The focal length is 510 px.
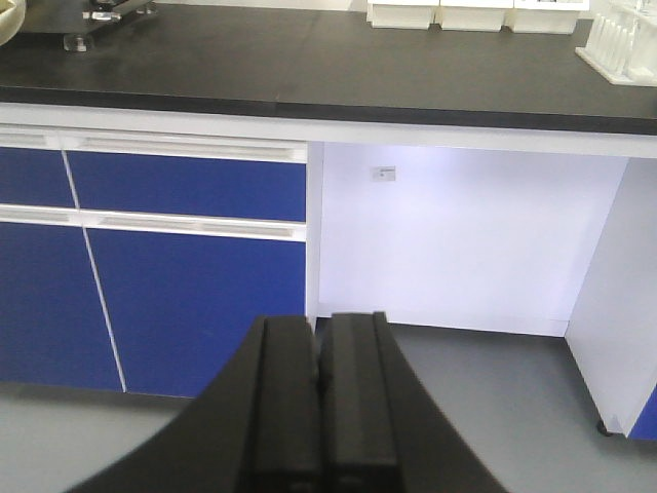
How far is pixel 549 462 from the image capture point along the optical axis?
1025mm

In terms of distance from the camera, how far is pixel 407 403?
0.263 ft

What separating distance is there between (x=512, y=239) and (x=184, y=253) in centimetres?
74.3

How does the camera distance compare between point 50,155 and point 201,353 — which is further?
point 201,353

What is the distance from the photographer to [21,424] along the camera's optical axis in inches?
43.32

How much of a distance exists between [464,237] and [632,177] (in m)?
0.356

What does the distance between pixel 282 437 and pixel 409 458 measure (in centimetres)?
1.9

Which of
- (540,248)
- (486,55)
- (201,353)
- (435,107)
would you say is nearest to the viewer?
(435,107)

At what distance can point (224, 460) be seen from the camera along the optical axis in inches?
2.64

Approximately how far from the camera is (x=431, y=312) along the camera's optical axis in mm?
1320

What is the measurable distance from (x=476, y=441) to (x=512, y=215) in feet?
1.614

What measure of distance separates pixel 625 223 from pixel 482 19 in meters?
0.530

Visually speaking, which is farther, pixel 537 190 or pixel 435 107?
pixel 537 190

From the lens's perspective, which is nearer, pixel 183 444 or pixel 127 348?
pixel 183 444

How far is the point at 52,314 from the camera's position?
3.356ft

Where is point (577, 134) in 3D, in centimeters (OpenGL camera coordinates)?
(35.3, 12.2, -69.9)

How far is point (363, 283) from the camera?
1.296 m

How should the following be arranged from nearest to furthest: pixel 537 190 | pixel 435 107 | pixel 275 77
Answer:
1. pixel 435 107
2. pixel 275 77
3. pixel 537 190

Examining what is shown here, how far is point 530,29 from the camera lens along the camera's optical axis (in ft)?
3.708

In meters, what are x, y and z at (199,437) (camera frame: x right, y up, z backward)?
(-0.016, -0.029, -0.070)

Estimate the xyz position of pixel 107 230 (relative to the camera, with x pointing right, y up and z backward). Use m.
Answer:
(-0.372, -0.012, -0.905)

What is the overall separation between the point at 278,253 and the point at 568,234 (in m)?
0.691

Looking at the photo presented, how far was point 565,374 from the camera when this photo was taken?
1211mm
